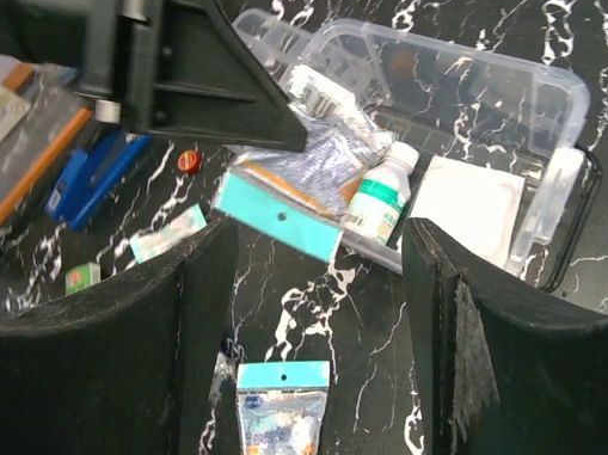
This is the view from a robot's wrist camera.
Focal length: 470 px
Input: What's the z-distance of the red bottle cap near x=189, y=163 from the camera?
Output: The red bottle cap near x=189, y=163 appears at a camera distance of 0.523 m.
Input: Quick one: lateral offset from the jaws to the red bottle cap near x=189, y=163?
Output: The side-to-side move that centers the gripper on the red bottle cap near x=189, y=163 is 0.161 m to the left.
